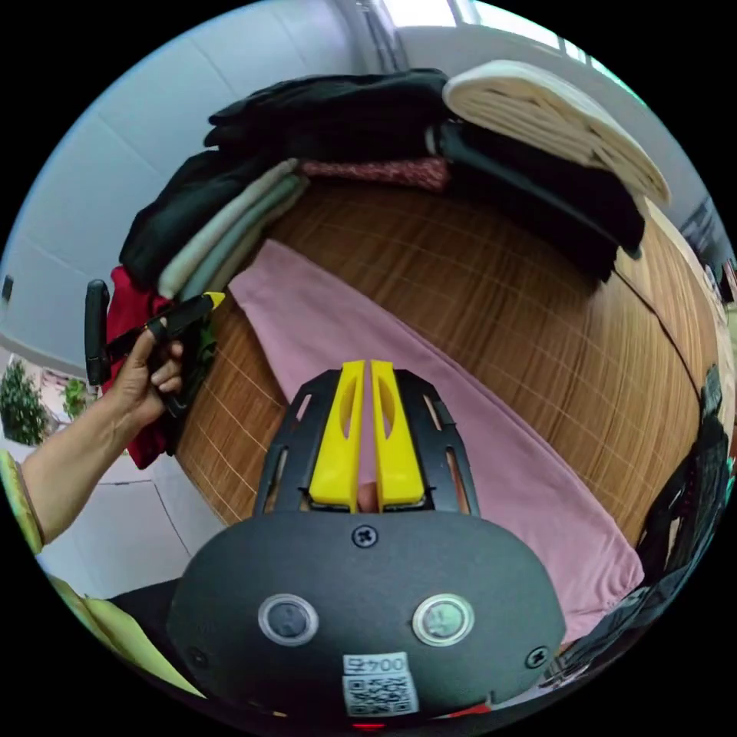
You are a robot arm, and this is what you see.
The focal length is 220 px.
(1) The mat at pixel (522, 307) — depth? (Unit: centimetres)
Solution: about 24.5 cm
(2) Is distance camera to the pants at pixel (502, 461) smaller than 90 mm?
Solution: no
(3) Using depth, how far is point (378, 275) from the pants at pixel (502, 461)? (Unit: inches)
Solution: about 11.7 in
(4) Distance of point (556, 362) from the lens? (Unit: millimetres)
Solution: about 223 mm
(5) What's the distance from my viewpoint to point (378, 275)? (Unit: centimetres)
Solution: about 29.7 cm
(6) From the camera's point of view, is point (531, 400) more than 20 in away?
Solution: no
